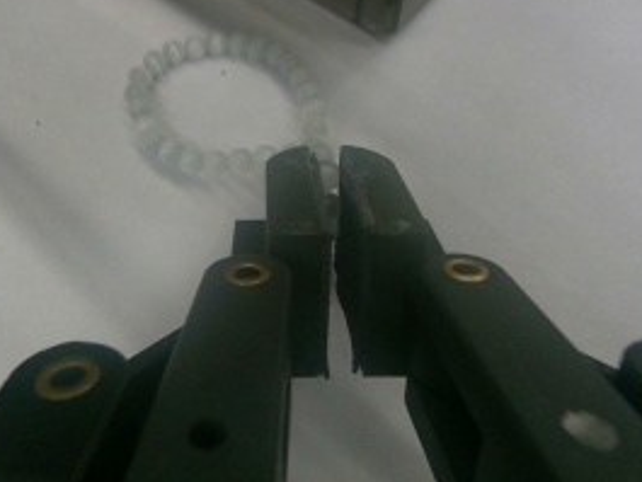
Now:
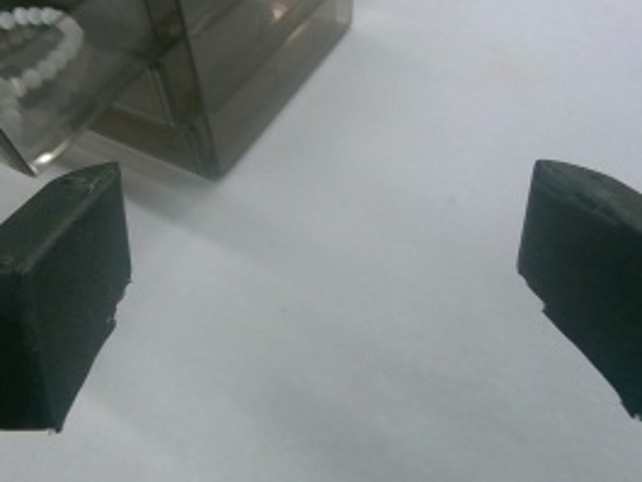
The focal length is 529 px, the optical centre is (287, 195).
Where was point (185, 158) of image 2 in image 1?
out of view
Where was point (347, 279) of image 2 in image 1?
[604, 249]
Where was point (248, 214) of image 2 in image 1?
[436, 105]
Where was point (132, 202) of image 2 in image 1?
[246, 53]
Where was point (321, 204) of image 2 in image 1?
[558, 108]
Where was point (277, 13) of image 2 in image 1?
out of view
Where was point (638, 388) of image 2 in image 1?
on the gripper
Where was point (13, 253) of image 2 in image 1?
on the gripper
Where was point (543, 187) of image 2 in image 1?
on the gripper
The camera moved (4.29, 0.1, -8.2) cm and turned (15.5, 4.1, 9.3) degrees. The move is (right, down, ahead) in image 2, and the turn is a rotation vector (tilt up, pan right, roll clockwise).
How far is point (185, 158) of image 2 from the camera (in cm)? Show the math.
In image 1: out of view, so can't triangulate
Estimated depth ~ 22.7 cm
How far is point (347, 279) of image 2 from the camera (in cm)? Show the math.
In image 1: (604, 249)
Lens distortion: small
With the camera's turn undone = (604, 249) rotated by (-15.5, -4.1, -9.3) degrees = (586, 344)
Disparity in x = 586 - 347 = 239 px
Pixels from centre = 586 - 287 = 299 px
Depth = (focal length * move right - pixels from centre * move ahead) / disparity = (529 * 4.29 - 299 * (-8.2)) / 239 = (2269.41 - (-2451.8)) / 239 = 4721.21 / 239 = 19.8 cm
